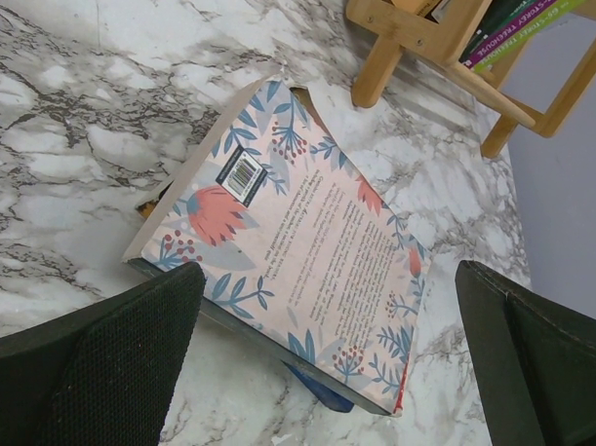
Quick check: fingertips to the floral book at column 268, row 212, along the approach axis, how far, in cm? 7.2 cm or so.
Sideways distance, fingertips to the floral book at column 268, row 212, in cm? Close to 3.7 cm to the left.
